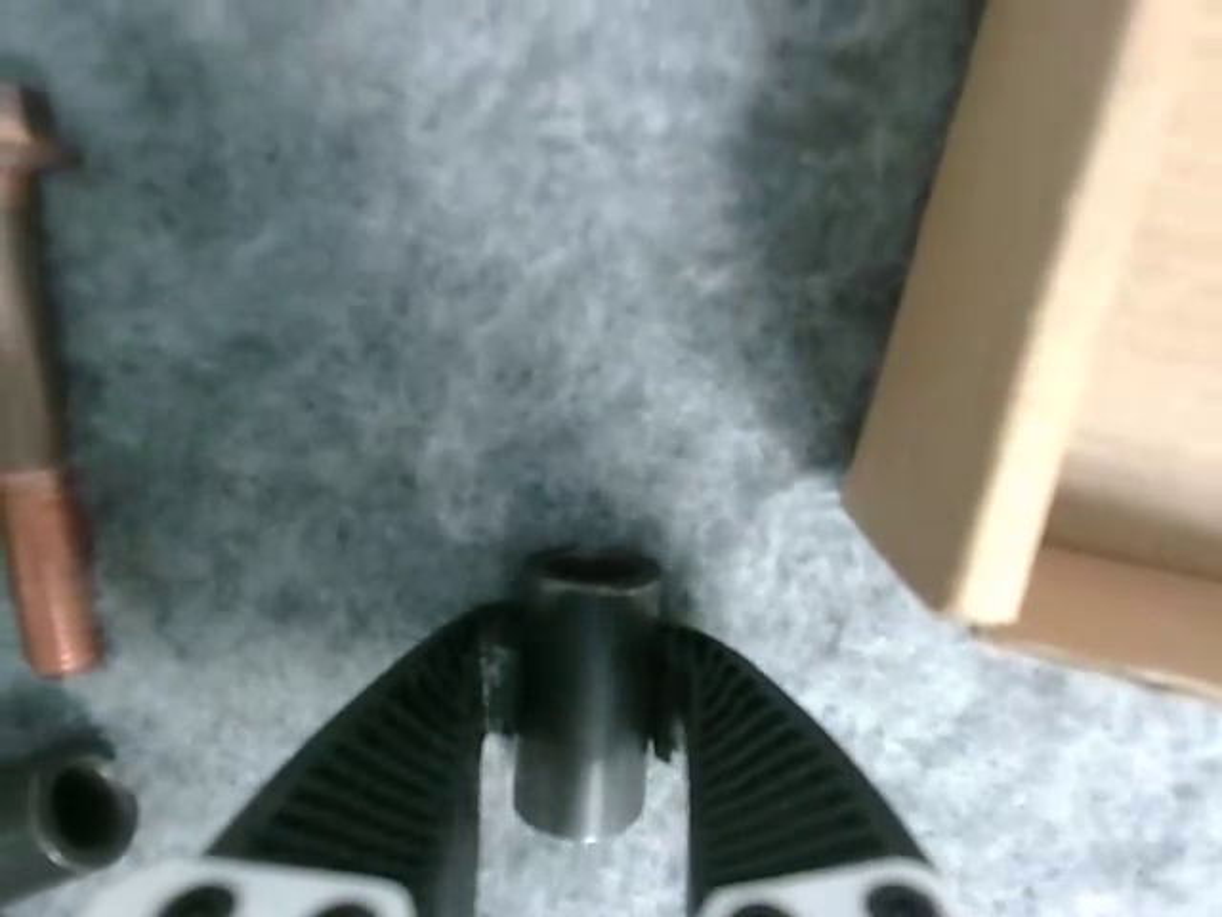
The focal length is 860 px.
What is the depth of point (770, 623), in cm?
11.5
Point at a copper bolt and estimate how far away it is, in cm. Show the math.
Location: (44, 533)
Edges: (15, 87), (57, 674)
Size in the image = √((57 − 15)² + (674 − 87)²) = 589 px
Real size ≈ 7.2 cm
Distance from the camera = focal length × real size / size in the image = 860 × 7.2 / 589 = 10.5 cm
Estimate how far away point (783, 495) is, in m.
0.111
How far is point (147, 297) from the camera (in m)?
0.107
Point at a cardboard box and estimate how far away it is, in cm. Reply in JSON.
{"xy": [1033, 482], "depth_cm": 7.5}
